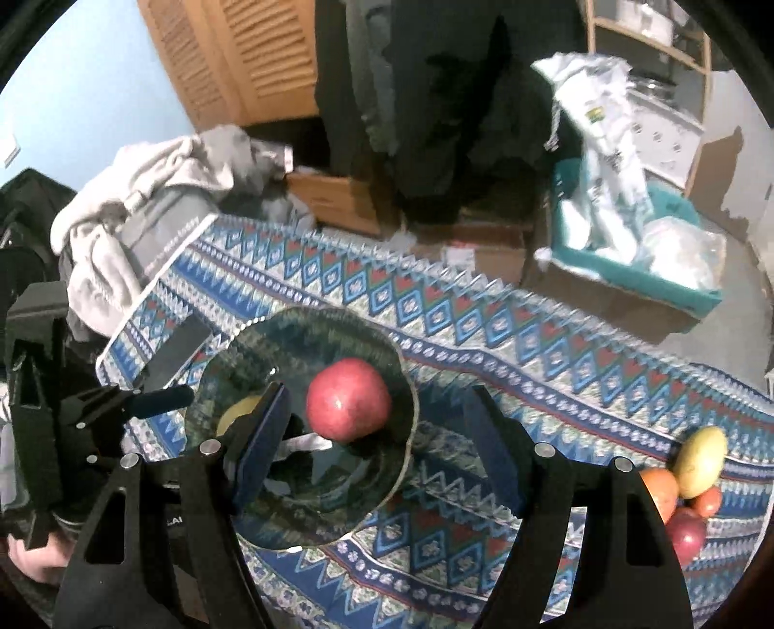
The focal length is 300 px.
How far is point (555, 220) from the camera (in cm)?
39.5
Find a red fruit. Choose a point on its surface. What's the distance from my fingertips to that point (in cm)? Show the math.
Where the fingertips would meet: pixel (376, 395), depth ≈ 12.9 cm
Red fruit: pixel (348, 398), depth ≈ 21.3 cm
Forward = object depth − fingertip depth = 21.3 − 12.9 = 8.4 cm
Right of the fingertips ≈ -2.0 cm
Down from the fingertips ≈ 2.6 cm
Total distance = √(forward² + right² + down²) = √(8.4² + (-2.0)² + 2.6²) = 9.0 cm
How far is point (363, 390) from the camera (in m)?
0.218
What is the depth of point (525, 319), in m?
0.266
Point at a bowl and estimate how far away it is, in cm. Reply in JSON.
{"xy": [313, 499], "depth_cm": 23.8}
